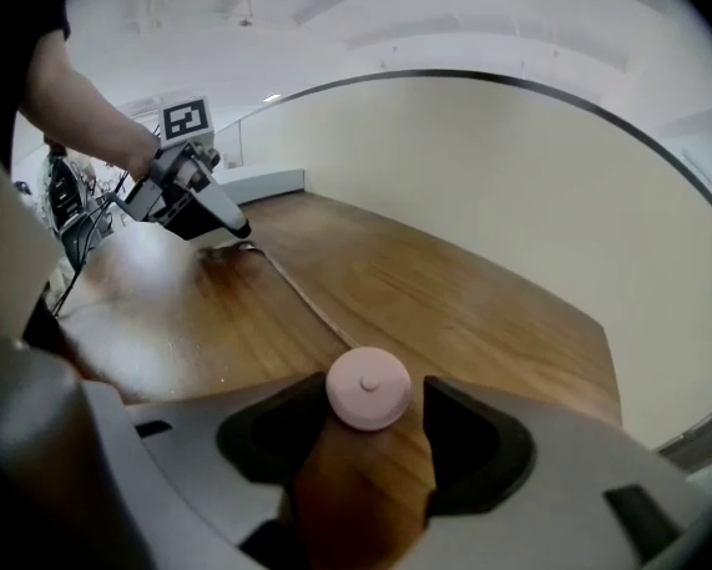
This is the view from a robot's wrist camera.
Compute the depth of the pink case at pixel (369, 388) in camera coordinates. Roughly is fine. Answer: 95 mm
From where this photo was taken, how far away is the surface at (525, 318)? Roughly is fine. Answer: 162 mm
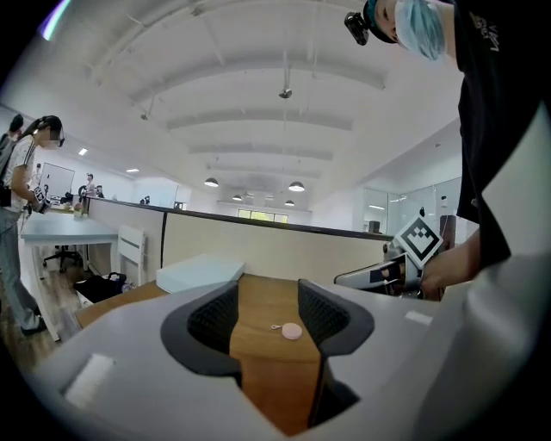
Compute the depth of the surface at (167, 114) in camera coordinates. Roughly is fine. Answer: 2464 mm
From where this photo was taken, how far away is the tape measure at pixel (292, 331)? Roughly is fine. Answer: 269 mm
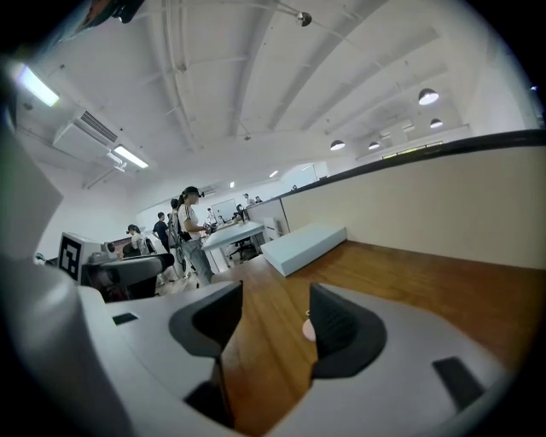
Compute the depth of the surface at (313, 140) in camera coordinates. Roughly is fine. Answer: 4442 mm
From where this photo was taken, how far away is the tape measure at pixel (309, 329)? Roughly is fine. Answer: 202 mm
